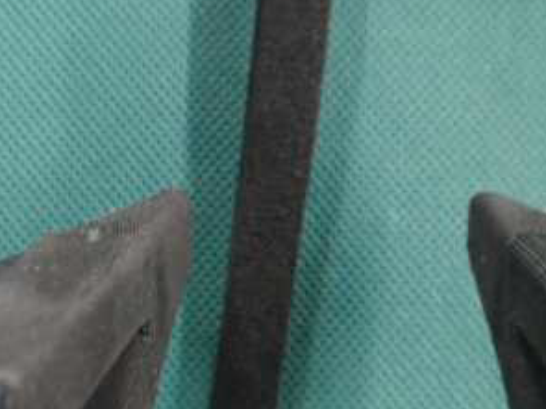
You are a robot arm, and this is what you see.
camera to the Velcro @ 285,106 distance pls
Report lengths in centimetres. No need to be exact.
17 cm
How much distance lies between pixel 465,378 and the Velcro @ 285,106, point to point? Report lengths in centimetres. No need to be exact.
5 cm
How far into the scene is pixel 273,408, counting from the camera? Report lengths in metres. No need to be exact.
0.17 m
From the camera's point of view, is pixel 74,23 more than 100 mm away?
yes
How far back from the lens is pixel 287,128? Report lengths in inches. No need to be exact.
7 in
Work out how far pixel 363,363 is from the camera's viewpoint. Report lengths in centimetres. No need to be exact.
18 cm
